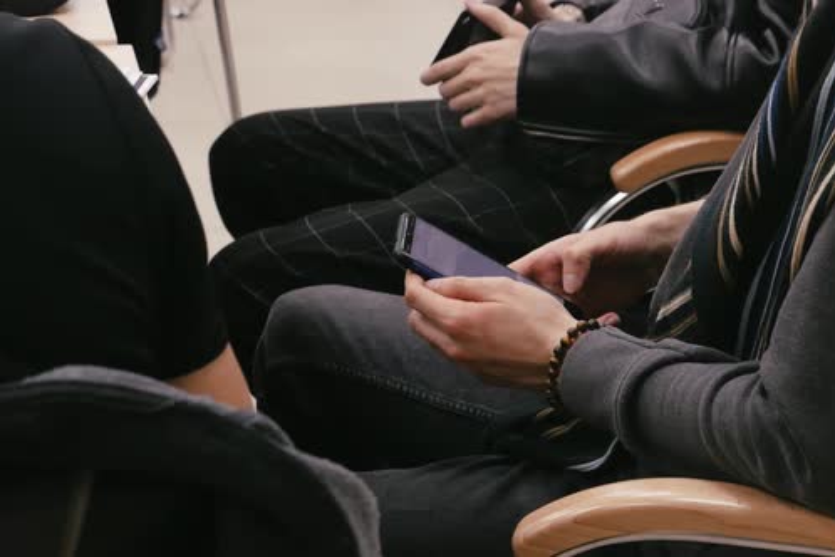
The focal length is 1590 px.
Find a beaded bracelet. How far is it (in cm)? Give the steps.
Pixel: (562, 354)
Endpoints: (547, 398), (582, 321)
Apparent size = sqrt((582 - 547)**2 + (398 - 321)**2) = 85 px
Physical size ~ 6.6 cm
Distance = focal length * physical size / apparent size = 1590 * 6.6 / 85 = 123.5 cm
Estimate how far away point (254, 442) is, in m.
0.863
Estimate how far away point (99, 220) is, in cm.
106.3
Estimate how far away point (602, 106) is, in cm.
155.5
